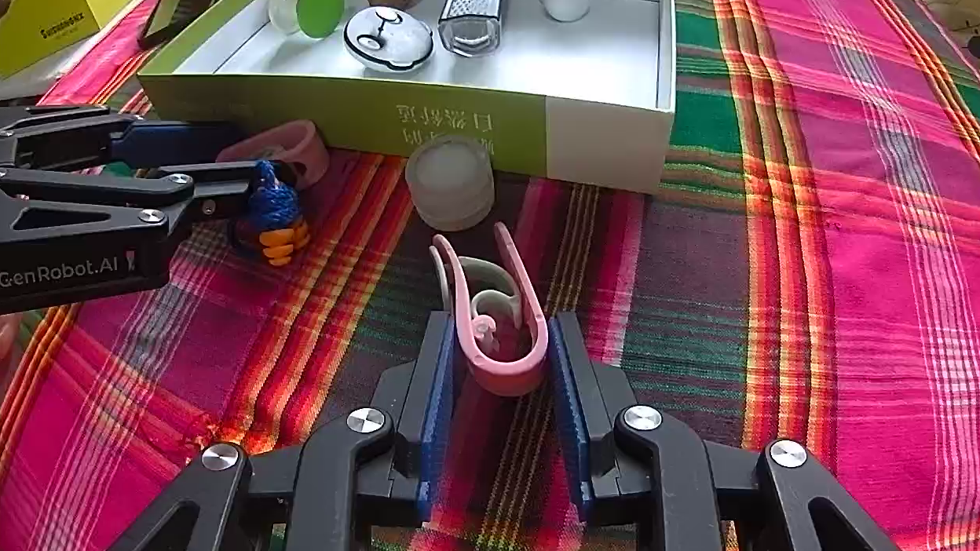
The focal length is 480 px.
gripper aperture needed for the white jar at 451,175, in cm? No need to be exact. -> 3 cm
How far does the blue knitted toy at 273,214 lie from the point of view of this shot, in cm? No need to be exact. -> 14 cm
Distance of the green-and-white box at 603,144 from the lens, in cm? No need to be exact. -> 14 cm
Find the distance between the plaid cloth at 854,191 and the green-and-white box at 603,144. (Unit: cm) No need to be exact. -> 11 cm
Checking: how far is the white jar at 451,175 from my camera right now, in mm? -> 148 mm
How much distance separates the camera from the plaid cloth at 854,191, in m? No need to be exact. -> 0.15 m
